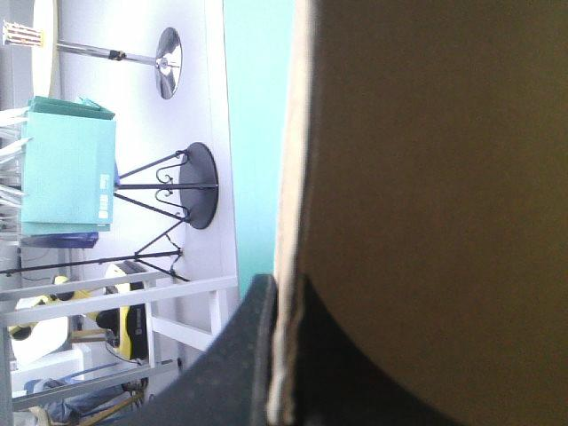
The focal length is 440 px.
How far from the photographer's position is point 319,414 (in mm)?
60

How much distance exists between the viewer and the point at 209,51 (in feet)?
9.445

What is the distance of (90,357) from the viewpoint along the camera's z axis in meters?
4.429

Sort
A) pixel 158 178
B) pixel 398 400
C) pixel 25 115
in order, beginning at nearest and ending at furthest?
pixel 398 400 → pixel 25 115 → pixel 158 178

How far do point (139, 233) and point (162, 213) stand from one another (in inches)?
23.20

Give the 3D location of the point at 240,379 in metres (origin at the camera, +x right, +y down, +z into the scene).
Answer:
(-0.006, 0.030, 0.070)

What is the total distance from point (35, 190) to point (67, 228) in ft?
0.917

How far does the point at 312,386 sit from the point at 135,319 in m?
3.783

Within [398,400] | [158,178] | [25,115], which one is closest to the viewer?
[398,400]

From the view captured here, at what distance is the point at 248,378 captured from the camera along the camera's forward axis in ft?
0.230

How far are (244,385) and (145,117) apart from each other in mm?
3886

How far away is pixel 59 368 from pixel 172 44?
3223mm

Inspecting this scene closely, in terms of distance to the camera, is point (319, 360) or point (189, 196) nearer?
point (319, 360)

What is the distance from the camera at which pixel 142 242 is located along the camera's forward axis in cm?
371.3

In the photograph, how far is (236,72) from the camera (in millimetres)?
486

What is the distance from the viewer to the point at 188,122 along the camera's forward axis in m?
3.117

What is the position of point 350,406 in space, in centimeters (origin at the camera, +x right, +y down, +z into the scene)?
(1.0, 3.0, 6.2)

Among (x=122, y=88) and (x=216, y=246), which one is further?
(x=122, y=88)

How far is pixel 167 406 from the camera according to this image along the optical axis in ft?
0.202

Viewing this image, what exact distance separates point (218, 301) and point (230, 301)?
7.5 centimetres

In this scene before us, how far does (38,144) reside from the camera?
7.476 ft

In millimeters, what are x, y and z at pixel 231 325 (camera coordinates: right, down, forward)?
(-10, 27, 88)

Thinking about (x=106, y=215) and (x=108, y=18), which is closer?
(x=106, y=215)
